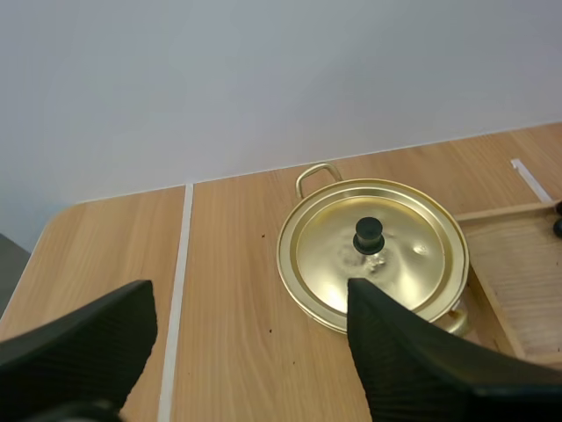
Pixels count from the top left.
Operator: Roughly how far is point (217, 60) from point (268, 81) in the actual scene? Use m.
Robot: Roughly 0.062 m
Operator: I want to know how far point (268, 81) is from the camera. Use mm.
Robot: Roughly 397 mm
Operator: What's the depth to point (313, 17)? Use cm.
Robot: Roughly 34.6 cm
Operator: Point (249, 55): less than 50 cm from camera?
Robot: Yes
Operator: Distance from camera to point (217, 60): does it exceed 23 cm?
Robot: Yes
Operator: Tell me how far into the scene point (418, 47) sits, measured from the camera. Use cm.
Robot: Roughly 38.1 cm
